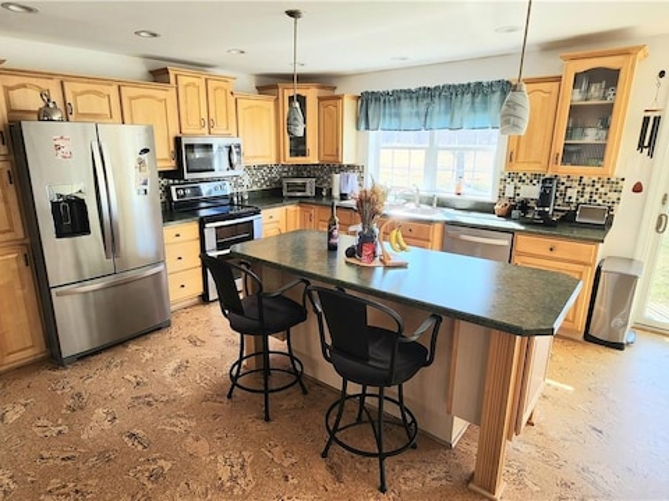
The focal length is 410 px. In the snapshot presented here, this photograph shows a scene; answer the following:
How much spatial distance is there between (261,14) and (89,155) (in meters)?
1.54

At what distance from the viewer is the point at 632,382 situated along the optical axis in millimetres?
2957

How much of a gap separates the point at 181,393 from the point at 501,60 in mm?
4047

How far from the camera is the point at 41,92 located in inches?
113

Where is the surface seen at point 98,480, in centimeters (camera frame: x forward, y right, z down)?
(193, -117, 114)

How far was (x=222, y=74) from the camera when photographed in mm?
4514

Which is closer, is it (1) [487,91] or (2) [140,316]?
(2) [140,316]

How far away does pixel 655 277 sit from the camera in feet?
12.2

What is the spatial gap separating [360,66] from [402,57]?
22.5 inches

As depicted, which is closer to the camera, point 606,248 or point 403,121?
point 606,248

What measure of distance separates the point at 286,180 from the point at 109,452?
3.75 metres

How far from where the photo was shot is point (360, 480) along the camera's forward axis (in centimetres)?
201

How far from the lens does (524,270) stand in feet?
7.49

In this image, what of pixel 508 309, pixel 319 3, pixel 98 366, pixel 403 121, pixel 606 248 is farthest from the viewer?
pixel 403 121

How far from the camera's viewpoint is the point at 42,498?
1810 mm

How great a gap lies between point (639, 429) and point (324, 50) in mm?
3541

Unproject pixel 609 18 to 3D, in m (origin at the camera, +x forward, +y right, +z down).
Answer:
(2.84, 1.81, -1.54)

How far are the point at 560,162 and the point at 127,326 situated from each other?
12.9 feet

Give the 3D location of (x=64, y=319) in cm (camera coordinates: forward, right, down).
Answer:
(286, -200, 51)

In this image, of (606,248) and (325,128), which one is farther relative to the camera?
(325,128)

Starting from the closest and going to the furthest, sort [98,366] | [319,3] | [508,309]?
[508,309], [319,3], [98,366]

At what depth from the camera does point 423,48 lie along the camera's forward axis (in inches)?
143

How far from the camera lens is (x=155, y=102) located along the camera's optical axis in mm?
3661
